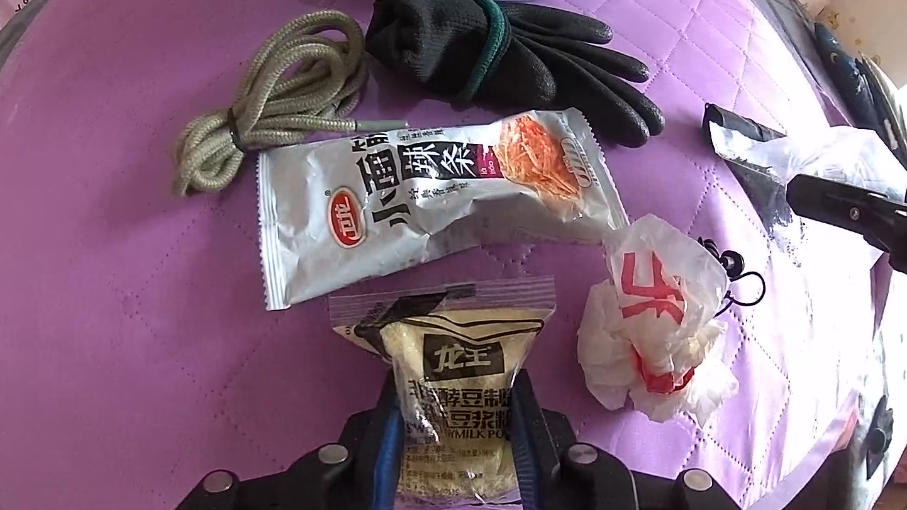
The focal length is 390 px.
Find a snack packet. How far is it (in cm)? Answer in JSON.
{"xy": [347, 211], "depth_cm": 13.0}
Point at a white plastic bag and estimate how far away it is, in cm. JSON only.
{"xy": [651, 339], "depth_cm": 11.4}
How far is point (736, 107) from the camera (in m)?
0.200
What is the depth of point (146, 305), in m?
0.126
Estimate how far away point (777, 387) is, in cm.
16.0
